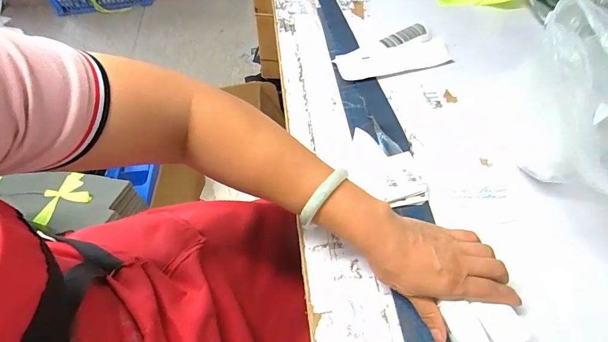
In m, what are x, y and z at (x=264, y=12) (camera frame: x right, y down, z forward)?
(-0.120, -0.479, 1.005)

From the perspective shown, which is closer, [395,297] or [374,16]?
[395,297]

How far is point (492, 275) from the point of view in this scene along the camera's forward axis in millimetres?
324

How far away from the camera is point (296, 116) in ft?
1.76

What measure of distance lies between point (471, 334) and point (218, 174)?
11.18 inches

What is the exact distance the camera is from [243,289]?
0.44m

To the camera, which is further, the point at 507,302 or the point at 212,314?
the point at 212,314

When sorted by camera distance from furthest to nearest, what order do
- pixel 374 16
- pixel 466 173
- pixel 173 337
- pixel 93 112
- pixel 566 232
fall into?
pixel 374 16 → pixel 466 173 → pixel 566 232 → pixel 173 337 → pixel 93 112

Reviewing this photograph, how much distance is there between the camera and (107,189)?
972 mm

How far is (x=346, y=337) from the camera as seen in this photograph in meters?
0.34

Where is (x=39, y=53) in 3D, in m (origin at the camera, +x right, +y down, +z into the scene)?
(-0.168, -0.075, 0.213)

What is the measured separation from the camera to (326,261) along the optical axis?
1.269 ft

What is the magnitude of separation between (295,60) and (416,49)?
21.4 cm

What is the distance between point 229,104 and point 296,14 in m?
0.47

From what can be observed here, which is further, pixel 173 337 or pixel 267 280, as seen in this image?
pixel 267 280

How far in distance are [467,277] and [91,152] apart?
1.130 ft

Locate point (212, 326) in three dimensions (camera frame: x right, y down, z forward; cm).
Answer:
(-9.7, 16.3, 35.1)

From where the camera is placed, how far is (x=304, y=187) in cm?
31.3

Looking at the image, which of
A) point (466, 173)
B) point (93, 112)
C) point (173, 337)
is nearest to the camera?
point (93, 112)

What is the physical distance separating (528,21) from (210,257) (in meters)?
0.68

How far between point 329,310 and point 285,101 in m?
0.34

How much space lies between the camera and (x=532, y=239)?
393mm

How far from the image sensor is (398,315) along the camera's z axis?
351mm
